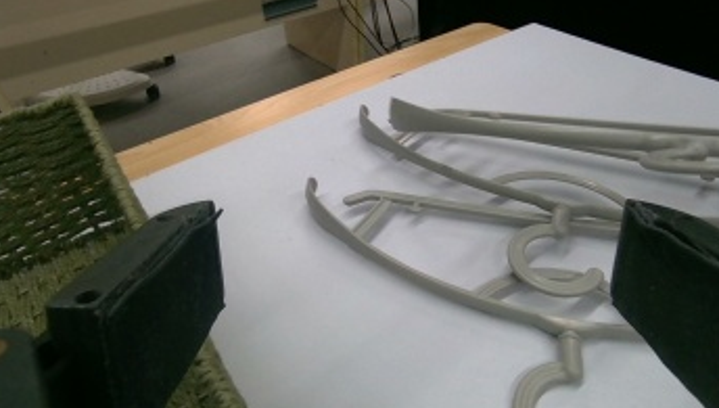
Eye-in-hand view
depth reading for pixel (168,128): 1.612 m
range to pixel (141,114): 1.693 m
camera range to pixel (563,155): 0.425 m
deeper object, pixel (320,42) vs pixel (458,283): Pixel (320,42)
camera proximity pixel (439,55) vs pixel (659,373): Pixel (659,373)
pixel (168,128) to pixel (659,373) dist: 1.640 m
